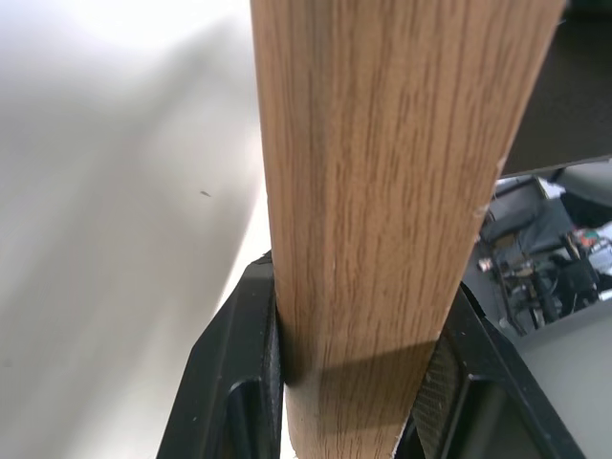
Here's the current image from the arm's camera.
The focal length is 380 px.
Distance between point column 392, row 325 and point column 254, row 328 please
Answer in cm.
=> 2.4 centimeters
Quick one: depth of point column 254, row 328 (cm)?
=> 6.8 centimeters
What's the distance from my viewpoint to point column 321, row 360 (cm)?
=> 7.0 centimeters
